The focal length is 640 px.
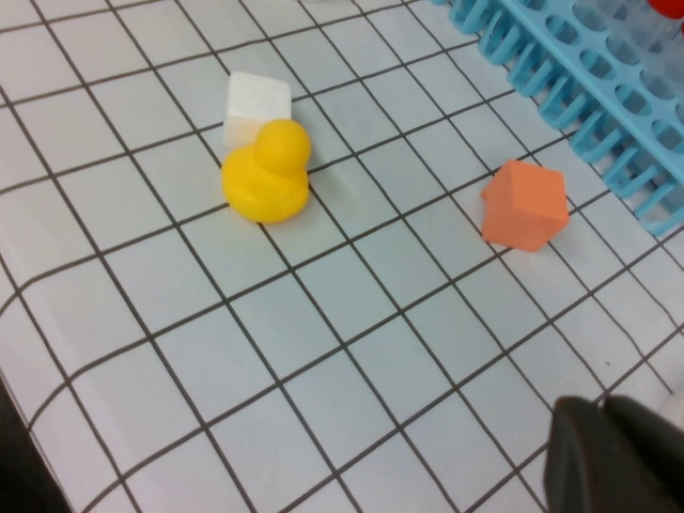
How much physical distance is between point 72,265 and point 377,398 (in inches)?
6.22

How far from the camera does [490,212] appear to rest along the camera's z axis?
38.1cm

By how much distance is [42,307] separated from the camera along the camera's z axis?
0.290m

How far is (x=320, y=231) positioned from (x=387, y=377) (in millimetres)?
88

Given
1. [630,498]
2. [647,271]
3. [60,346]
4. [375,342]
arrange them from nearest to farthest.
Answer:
[630,498] < [60,346] < [375,342] < [647,271]

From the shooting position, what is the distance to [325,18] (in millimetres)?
435

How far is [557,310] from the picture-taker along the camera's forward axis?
1.221 ft

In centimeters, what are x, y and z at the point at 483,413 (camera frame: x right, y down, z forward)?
(7.6, 7.6, 32.8)

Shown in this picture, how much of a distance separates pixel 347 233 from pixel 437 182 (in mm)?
75

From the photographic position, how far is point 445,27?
1.532ft

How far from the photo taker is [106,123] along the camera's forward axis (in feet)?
1.132

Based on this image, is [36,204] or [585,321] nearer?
[36,204]

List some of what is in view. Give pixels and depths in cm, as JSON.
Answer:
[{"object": "duck", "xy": [267, 170], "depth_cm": 33.0}, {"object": "orange cube", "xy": [525, 204], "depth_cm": 35.6}]

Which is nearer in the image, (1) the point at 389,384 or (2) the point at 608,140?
(1) the point at 389,384

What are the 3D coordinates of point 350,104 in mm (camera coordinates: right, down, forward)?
(10, -100, 404)

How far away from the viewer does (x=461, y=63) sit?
1.486 feet

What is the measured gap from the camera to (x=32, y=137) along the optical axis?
0.329m

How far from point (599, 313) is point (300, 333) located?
7.16 inches
